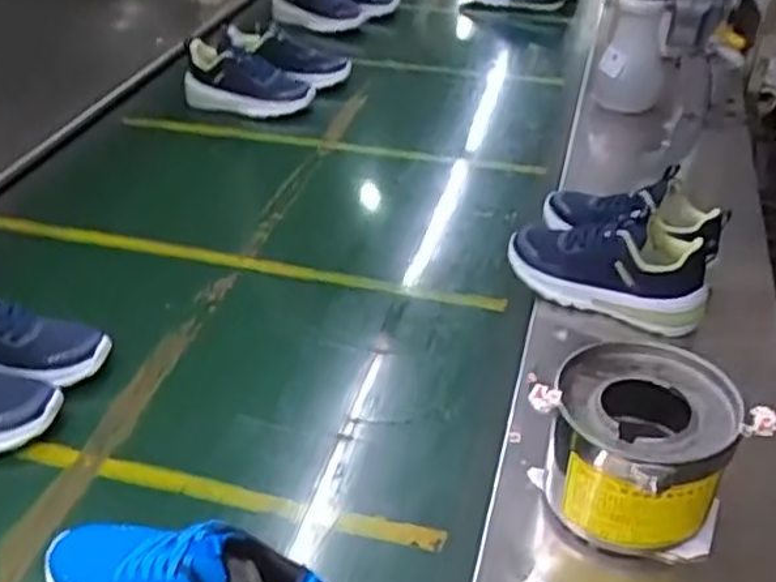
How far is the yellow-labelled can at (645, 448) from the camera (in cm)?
65.2
